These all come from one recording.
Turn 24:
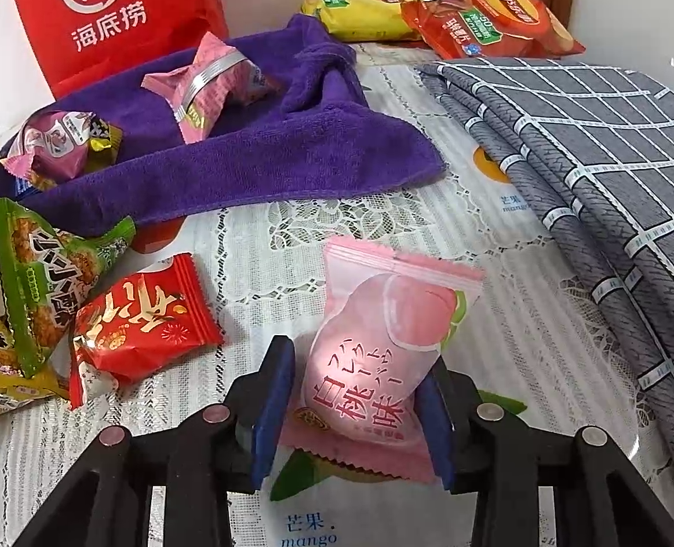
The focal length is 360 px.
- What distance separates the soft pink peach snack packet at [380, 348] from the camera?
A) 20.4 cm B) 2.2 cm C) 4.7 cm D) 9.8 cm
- D
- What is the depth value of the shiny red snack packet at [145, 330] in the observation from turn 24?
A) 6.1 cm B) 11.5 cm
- B
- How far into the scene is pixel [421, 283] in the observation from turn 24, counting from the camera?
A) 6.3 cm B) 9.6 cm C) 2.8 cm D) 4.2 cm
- B
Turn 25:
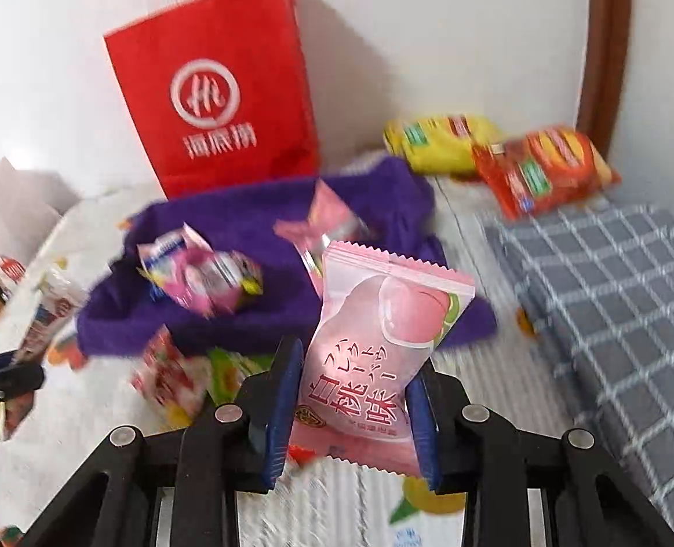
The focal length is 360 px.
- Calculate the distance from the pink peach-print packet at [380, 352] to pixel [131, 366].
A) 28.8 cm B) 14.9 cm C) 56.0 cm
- A
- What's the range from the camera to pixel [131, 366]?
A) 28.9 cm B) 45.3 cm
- A
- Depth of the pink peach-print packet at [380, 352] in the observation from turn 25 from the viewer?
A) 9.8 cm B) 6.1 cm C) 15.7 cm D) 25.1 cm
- A
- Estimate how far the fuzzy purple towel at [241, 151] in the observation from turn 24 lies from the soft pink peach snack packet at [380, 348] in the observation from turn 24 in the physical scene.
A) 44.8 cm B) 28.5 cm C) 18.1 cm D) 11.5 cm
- D
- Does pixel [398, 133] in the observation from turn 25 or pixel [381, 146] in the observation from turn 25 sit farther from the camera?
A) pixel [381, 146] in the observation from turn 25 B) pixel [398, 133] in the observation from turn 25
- A
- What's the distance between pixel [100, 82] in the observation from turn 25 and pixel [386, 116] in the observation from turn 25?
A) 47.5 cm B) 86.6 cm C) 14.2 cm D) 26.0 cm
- A
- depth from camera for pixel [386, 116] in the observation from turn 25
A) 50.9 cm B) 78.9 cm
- A
